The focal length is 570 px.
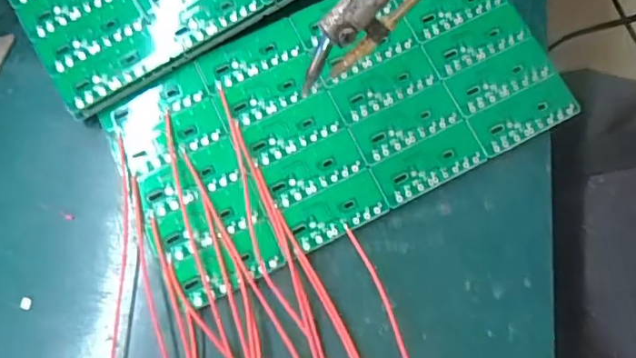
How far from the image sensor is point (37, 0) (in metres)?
0.254

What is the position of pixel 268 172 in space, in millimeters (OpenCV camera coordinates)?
(-21, -4, 246)

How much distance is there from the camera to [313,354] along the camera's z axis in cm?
23.7

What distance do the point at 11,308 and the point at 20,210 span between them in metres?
0.040

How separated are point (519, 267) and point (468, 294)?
0.081ft

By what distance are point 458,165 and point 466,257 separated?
0.126 ft

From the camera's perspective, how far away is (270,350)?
0.239 meters

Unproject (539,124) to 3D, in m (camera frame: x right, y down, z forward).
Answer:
(0.097, -0.025, 0.245)

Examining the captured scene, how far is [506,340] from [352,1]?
0.488ft

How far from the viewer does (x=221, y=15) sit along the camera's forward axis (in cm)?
24.9

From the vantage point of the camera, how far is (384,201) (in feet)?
0.794

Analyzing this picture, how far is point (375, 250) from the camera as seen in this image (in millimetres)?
244

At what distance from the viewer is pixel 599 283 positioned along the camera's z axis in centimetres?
36.0

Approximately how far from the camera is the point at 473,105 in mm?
248

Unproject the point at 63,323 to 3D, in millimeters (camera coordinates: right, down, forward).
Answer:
(-104, 58, 244)

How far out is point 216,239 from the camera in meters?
0.241

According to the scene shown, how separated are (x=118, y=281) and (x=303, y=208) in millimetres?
83

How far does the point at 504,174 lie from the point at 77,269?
18.7 cm
